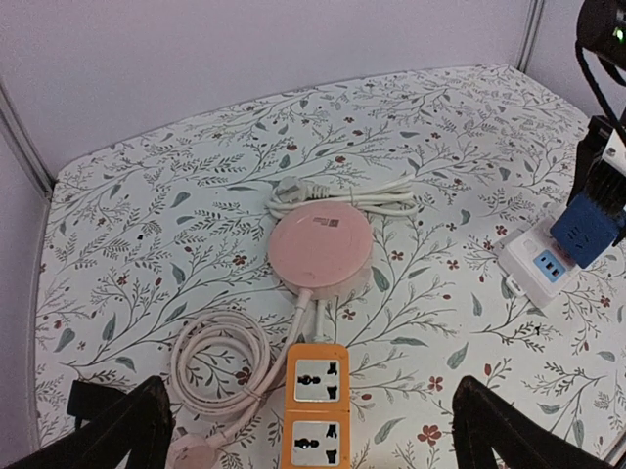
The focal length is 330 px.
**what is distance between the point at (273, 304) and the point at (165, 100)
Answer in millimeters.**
Straight line: 406 mm.

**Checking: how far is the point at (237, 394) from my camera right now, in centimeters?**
The camera is 23.5 cm from the point at (237, 394).

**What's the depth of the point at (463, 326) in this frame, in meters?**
The point at (463, 326) sits about 0.288 m away.

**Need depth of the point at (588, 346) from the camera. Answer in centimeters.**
Maybe 25.7 cm.

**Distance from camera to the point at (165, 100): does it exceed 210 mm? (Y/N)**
Y

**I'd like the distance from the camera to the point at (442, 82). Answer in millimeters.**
Maybe 627 mm.

